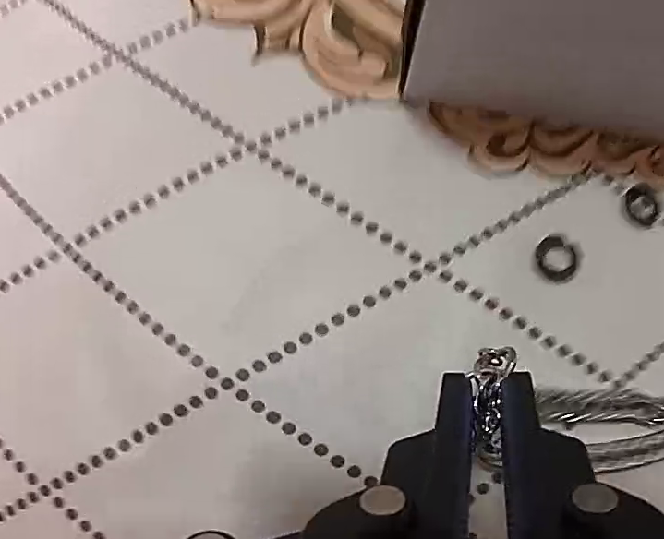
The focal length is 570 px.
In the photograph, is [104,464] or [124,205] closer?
[104,464]

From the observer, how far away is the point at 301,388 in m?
0.144

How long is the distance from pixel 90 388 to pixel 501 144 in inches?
5.49

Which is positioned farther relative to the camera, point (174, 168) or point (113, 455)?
point (174, 168)

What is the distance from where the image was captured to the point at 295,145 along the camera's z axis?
0.165m

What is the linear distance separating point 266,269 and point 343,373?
3.4 cm

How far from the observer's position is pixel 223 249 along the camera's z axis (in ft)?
0.508

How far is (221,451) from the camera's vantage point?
13.9 centimetres

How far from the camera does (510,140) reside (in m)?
0.166

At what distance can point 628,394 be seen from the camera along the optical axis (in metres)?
0.141

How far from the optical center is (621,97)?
14.7 cm

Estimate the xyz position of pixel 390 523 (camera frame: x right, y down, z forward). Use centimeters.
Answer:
(0.6, 3.3, 6.9)

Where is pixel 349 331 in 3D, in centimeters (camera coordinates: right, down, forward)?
(0.4, 1.6, 14.8)

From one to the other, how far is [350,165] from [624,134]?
9.2 centimetres

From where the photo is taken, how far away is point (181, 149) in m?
0.164

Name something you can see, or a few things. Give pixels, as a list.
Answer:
- heavy silver curb chain [625, 417]

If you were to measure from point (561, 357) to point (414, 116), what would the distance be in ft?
0.276
